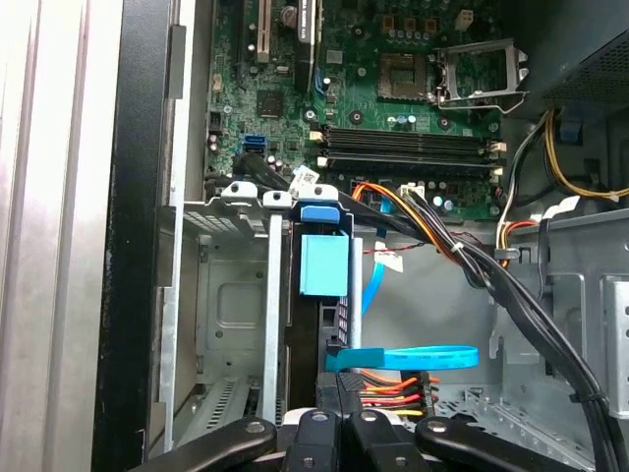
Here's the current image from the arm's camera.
Estimate the camera's range to the drive cage located at [230, 324]. Answer in m. Number only.
0.318
Which sits closer to the camera, the case wall located at [138, 246] or pixel [405, 294], in this frame?
case wall located at [138, 246]
Does pixel [47, 341] lie farther from the camera than pixel [571, 45]?
Yep
camera to pixel [23, 329] distance pls
Answer in m. Number only.
0.308
Compute the norm of the vector from the drive cage located at [230, 324] to the case wall located at [138, 246]. Answer in m. Number only.
0.182
